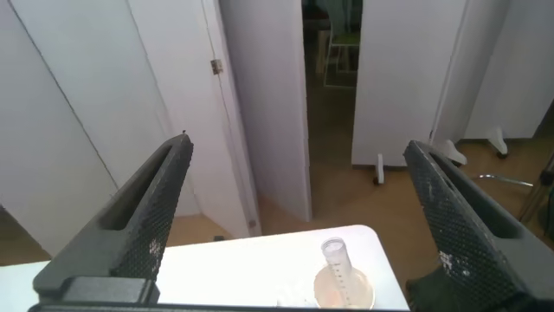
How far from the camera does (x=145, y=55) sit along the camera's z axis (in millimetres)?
1056

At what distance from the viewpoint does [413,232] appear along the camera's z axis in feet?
4.32

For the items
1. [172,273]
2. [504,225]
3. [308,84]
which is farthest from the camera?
[308,84]

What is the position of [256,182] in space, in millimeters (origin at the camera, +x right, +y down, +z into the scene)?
(-100, 125, 1528)

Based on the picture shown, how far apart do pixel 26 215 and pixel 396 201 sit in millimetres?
1754

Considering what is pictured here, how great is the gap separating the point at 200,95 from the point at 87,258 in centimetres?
94.6

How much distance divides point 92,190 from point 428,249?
1612mm

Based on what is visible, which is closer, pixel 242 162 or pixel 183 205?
pixel 242 162

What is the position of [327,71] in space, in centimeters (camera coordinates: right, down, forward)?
(52.8, -88.2, 282.1)

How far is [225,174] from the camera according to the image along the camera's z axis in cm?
114.3

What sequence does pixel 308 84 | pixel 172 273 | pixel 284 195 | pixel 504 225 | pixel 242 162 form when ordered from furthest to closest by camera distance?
1. pixel 308 84
2. pixel 284 195
3. pixel 242 162
4. pixel 172 273
5. pixel 504 225

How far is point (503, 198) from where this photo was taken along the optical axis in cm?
138.7

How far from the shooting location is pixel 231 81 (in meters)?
0.91

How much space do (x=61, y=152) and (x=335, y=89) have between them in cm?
207.2

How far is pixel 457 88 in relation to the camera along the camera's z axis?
4.500 ft

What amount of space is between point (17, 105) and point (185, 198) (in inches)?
31.24

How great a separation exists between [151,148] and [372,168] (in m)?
1.23

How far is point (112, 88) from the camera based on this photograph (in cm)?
113.4

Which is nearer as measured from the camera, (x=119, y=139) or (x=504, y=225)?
(x=504, y=225)

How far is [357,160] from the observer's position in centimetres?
165.9

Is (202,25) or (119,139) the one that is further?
(119,139)

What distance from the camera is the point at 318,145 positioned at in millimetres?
1939

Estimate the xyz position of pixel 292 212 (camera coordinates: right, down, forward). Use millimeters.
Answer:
(91, 282, 1491)
